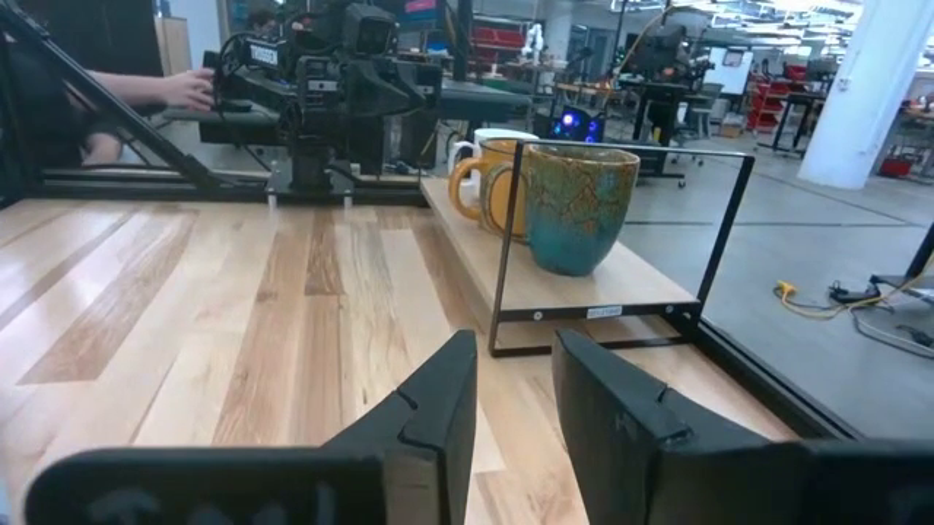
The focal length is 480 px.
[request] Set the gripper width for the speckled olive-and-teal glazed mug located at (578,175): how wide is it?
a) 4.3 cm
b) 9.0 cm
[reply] b
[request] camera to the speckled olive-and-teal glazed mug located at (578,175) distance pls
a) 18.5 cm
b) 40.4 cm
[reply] b
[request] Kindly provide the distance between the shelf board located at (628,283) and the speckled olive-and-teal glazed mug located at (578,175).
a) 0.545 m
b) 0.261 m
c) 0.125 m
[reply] c
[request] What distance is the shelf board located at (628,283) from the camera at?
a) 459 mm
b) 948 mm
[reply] a
